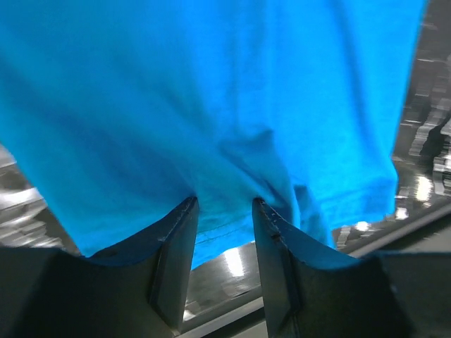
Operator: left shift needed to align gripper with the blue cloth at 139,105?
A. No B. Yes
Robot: B. Yes
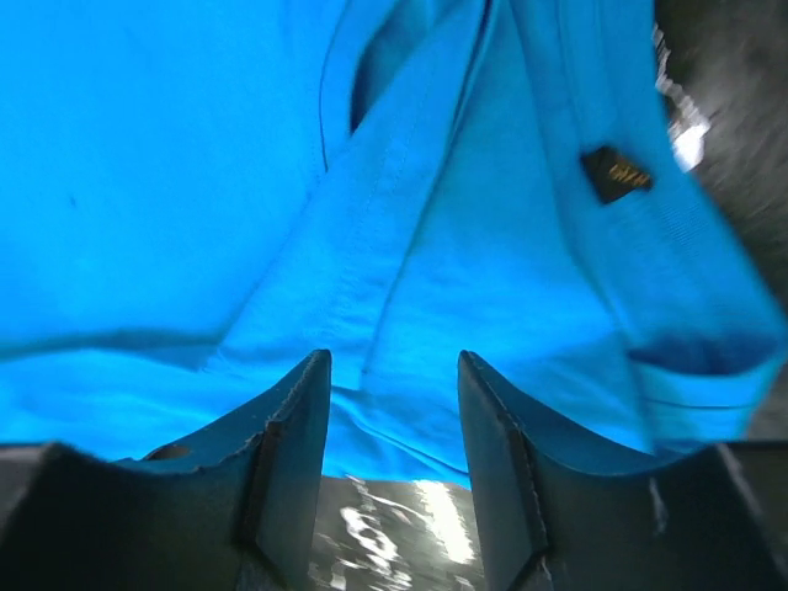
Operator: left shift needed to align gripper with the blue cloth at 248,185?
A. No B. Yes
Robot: B. Yes
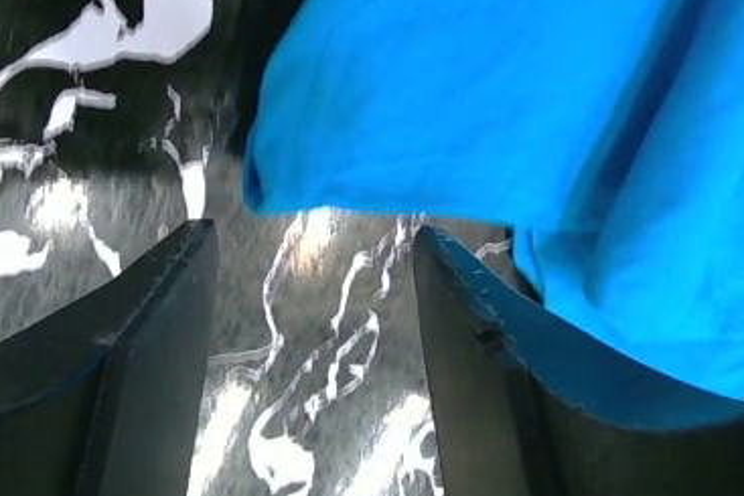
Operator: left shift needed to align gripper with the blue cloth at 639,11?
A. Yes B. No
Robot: B. No
